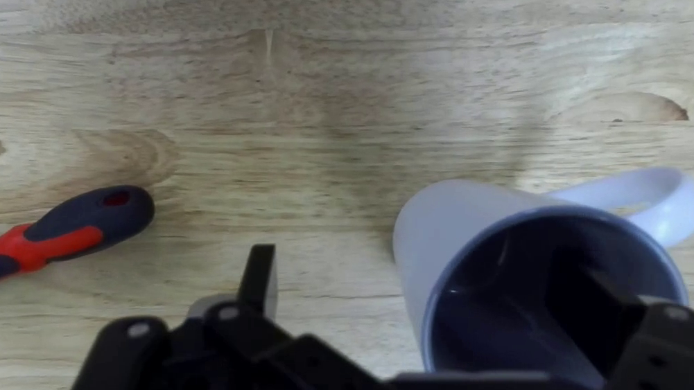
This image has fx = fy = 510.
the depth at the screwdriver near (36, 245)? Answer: I'd say 0.250 m.
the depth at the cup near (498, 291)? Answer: I'd say 0.276 m.
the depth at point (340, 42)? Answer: I'd say 0.268 m.
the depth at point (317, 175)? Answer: I'd say 0.279 m.
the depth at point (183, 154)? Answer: I'd say 0.274 m.
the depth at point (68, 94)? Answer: I'd say 0.266 m.
